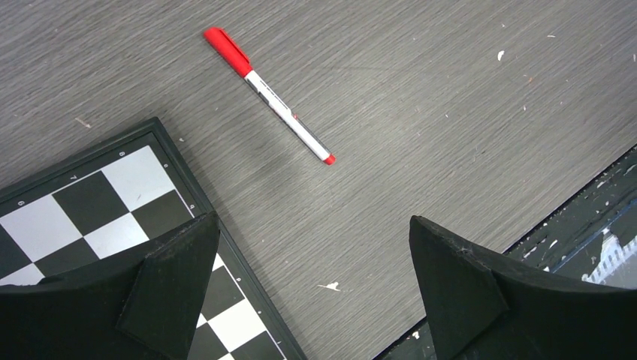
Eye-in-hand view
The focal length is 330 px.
<question>Which is more close to camera, the point at <407, 337> or the point at <74, 34>?</question>
<answer>the point at <74, 34></answer>
<question>Work out how far the point at <74, 34> is from the point at <348, 157>.</question>
<answer>223 millimetres</answer>
<question>Is the camera closer to the point at <570, 71> than to the point at <160, 305>? Return a boolean.</question>
<answer>false</answer>
<question>What distance separates the point at <133, 105> from the camera?</question>
<answer>241 millimetres</answer>
<question>The point at <133, 105> to the point at <160, 305>, how far?</question>
<answer>196 millimetres</answer>
<question>What distance is the point at <348, 157> from the camera at?</question>
<answer>293 millimetres</answer>
